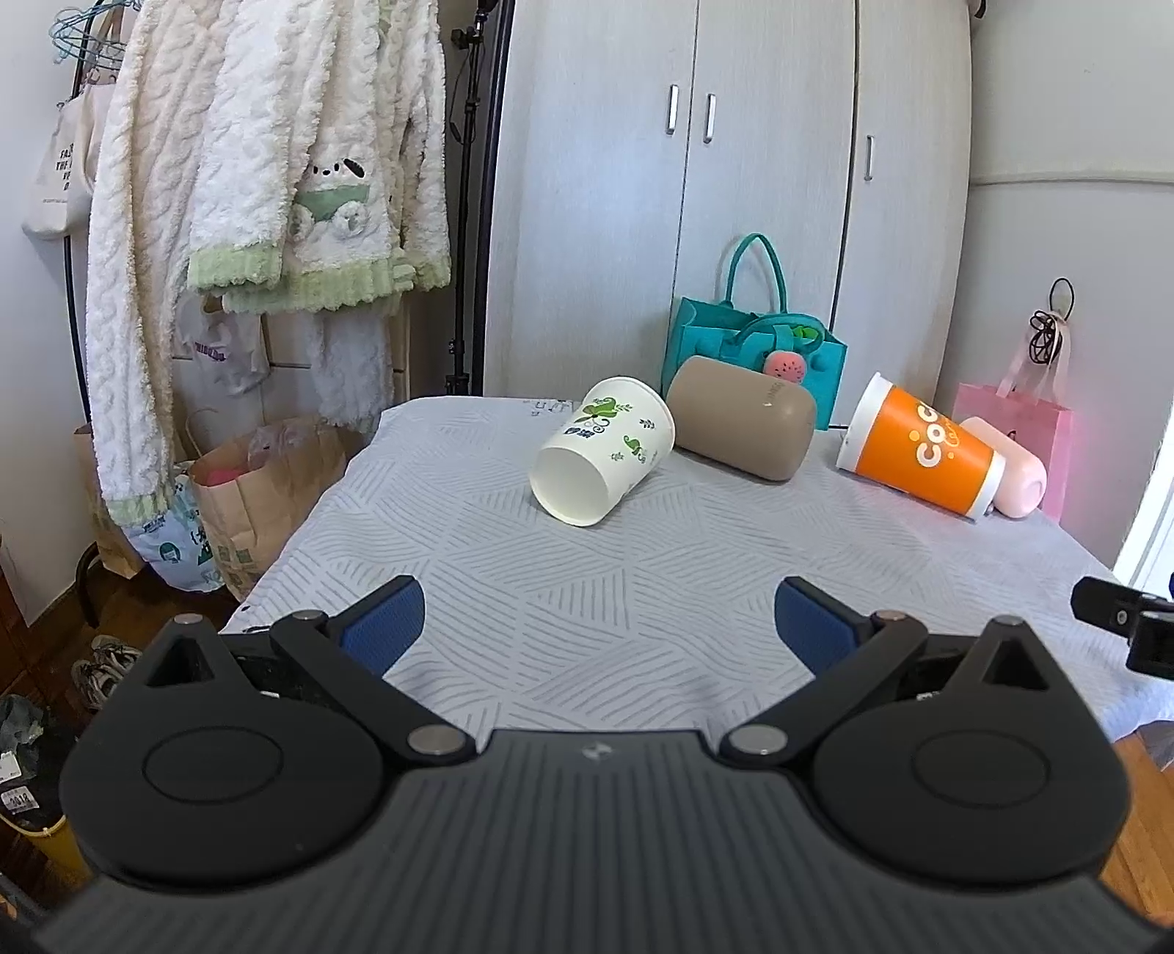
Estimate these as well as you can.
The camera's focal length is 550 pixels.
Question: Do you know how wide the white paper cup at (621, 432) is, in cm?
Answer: 5.4cm

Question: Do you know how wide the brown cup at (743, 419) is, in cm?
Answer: 7.2cm

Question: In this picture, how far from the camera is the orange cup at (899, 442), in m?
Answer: 0.382m

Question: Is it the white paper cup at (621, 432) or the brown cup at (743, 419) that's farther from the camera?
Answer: the brown cup

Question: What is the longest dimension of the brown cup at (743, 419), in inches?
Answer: 4.4in

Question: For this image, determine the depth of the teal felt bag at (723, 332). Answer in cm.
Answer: 82.7cm

